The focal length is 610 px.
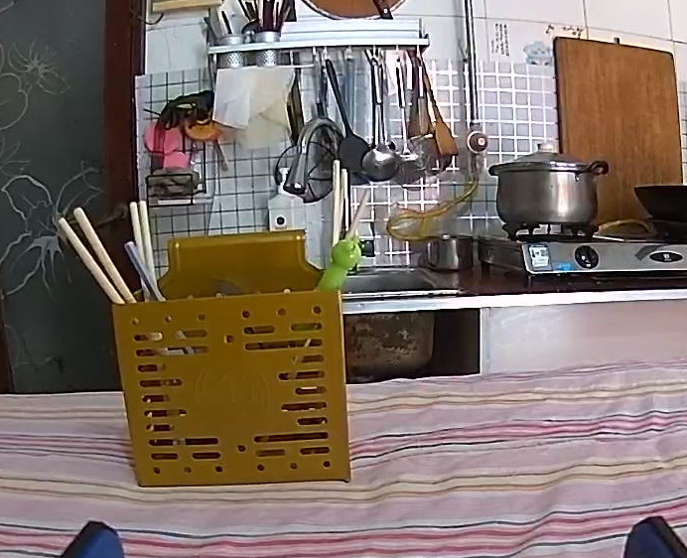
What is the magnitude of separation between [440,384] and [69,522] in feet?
1.158

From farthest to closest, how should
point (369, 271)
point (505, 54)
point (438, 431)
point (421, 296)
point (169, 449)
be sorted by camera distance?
point (505, 54)
point (369, 271)
point (421, 296)
point (438, 431)
point (169, 449)

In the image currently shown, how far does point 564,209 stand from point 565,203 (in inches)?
0.64

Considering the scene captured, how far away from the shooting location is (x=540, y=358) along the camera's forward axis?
4.009 feet

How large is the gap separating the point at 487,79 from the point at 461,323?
83.8 centimetres

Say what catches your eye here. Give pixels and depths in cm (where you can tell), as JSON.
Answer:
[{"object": "chopsticks", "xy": [102, 261]}, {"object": "gold utensil holder", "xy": [237, 392], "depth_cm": 39.5}]

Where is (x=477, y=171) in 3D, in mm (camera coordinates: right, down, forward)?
(373, -308, 1686)

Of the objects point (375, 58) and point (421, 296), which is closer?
point (421, 296)

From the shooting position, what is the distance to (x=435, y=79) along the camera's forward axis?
168.8 cm

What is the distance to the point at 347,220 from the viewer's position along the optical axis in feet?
5.368

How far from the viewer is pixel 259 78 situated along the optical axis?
60.51 inches

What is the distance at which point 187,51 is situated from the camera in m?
1.639

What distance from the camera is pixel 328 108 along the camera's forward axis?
1.614 meters

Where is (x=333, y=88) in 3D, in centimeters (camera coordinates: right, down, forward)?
(-3.1, -51.6, 160.7)

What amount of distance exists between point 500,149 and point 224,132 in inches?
30.72

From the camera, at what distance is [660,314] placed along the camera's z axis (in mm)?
1251

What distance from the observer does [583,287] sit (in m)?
1.200

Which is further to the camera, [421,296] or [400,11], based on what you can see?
[400,11]
